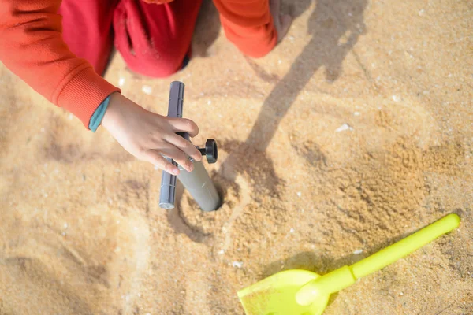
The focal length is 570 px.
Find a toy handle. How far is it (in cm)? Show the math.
Pixel: (404, 246)
Opposite edges: (353, 273), (459, 217)
Apparent size = √((459 − 353)² + (273 − 217)²) = 120 px
Physical size ≈ 13.5 cm
Distance = focal length × physical size ÷ apparent size = 570 × 13.5 ÷ 120 = 64.1 cm
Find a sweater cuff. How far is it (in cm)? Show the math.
Pixel: (85, 94)
Opposite edges: (66, 109), (102, 78)
Apparent size = √((102 − 66)² + (109 − 78)²) = 48 px
Physical size ≈ 5.2 cm
Distance = focal length × physical size ÷ apparent size = 570 × 5.2 ÷ 48 = 61.8 cm
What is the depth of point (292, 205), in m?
0.715
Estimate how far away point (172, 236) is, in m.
0.726
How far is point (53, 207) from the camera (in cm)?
77.4
